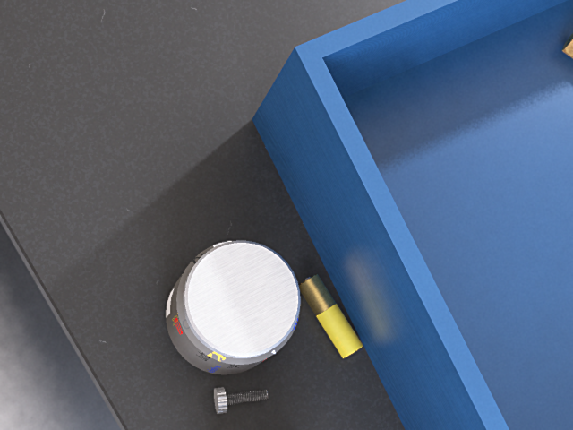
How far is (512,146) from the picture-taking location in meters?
1.103

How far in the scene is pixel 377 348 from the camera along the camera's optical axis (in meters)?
1.018

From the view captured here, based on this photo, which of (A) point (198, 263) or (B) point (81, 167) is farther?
(B) point (81, 167)

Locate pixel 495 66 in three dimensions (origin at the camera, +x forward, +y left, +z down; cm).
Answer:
(111.6, -17.1, -12.2)

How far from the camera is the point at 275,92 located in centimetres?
98.6

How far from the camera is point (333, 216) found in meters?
0.981

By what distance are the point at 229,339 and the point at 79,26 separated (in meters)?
0.291

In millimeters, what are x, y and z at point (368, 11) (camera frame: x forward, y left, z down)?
(1108, -67, -166)

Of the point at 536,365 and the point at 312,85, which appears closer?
the point at 312,85

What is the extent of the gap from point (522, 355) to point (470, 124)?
0.190 meters

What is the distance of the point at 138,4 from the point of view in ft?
3.513

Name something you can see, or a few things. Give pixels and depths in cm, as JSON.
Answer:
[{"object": "bolt", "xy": [235, 398], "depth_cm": 100.6}]

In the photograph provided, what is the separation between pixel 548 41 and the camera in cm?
113.0

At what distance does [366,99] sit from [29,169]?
0.889ft

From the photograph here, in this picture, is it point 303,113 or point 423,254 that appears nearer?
point 303,113

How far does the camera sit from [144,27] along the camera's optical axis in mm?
1068

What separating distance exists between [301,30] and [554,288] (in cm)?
28.9

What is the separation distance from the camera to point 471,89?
1.107 metres
